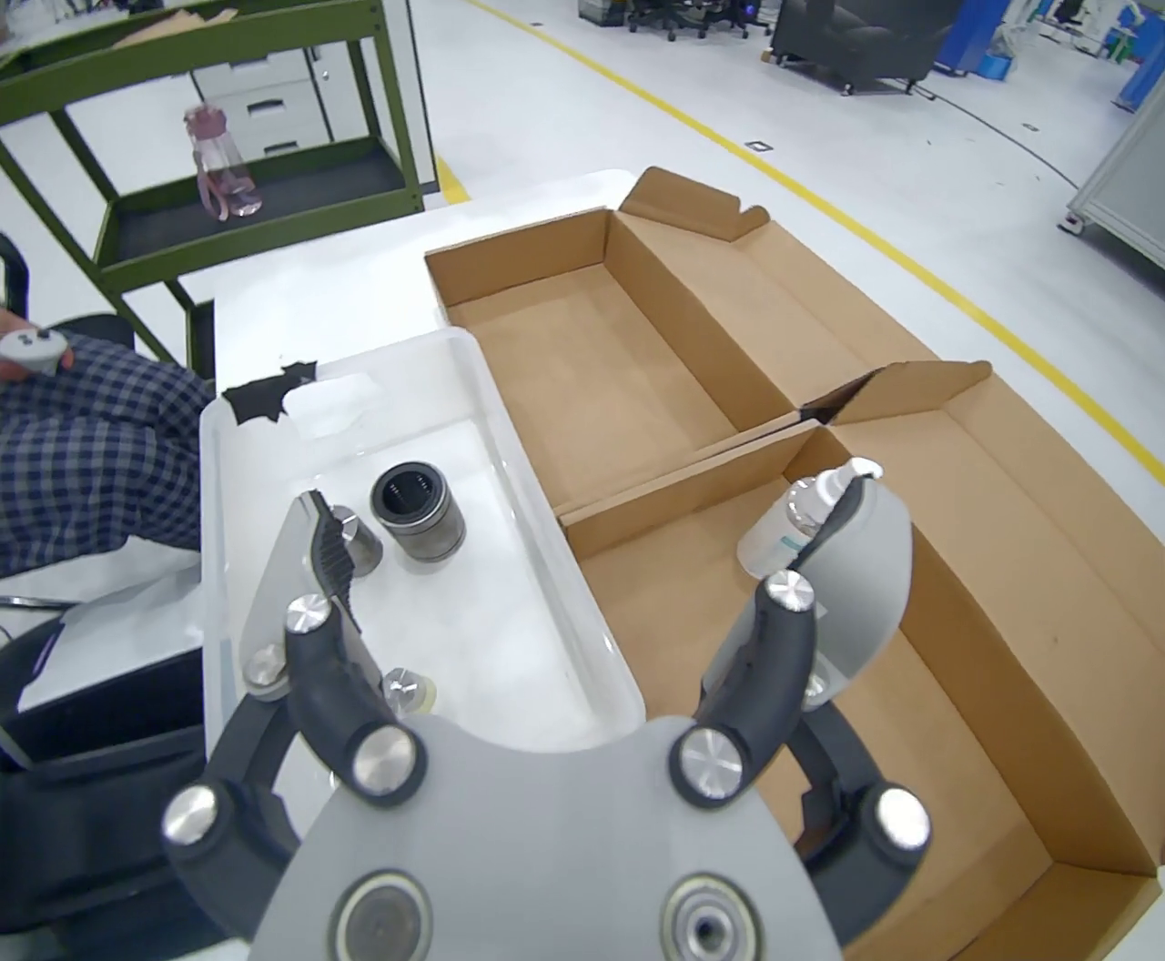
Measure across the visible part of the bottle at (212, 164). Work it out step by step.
Actual size ≈ 9.3 cm
Edge pixels: (196, 172), (239, 153)
Size in pixels = √((239 - 196)² + (172 - 153)²) = 47 px
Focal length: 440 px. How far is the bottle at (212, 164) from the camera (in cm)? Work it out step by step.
Depth = focal length × actual size / size in pixels = 440 × 9.3 / 47 = 87.1 cm
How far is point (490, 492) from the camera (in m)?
0.37
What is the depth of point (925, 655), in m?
0.28
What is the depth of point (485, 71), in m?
2.71
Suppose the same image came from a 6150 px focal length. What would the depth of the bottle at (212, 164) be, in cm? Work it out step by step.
Depth = focal length × actual size / size in pixels = 6150 × 9.3 / 47 = 1216.9 cm
